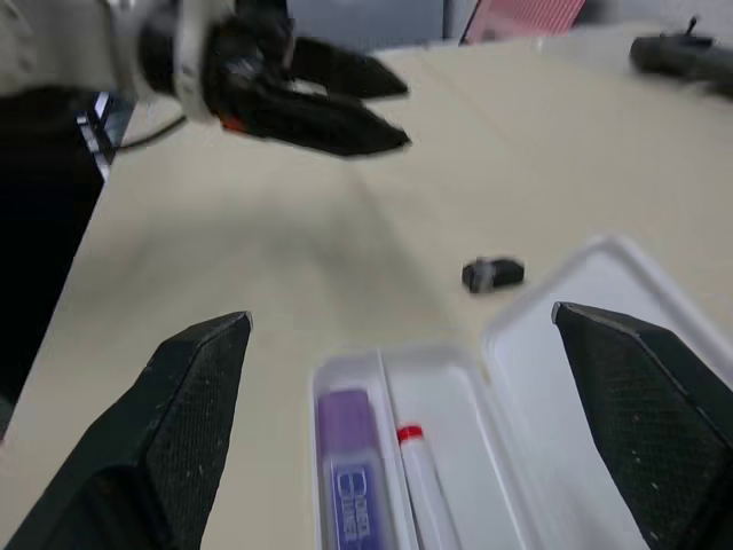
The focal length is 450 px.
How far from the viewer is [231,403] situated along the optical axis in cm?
9.0

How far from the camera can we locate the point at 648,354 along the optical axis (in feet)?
0.227

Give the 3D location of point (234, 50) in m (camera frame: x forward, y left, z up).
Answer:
(0.212, 0.060, 0.105)

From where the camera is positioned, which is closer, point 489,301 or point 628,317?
point 628,317

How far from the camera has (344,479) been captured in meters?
0.199

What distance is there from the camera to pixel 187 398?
0.069 meters

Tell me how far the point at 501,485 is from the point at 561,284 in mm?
100

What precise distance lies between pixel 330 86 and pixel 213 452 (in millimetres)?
249

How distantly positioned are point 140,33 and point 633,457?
251 millimetres

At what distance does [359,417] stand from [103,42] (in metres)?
0.219

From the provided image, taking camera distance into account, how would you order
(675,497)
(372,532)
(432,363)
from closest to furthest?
(675,497) < (372,532) < (432,363)

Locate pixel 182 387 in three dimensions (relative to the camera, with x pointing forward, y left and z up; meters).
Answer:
(0.068, 0.027, -0.017)

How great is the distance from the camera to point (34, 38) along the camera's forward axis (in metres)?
0.205

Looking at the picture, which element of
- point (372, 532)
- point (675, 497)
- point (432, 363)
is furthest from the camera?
point (432, 363)

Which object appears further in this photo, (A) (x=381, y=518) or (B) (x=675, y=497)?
(A) (x=381, y=518)

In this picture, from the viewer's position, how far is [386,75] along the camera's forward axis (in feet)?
0.895

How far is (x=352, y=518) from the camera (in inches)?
7.35

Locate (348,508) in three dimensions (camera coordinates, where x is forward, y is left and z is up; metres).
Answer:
(0.190, 0.005, -0.099)

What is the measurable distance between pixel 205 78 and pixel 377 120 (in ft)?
0.275

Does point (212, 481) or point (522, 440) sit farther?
point (522, 440)

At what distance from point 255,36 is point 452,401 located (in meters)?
0.211

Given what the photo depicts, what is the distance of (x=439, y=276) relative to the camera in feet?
1.059

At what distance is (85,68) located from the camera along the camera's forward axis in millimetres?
219
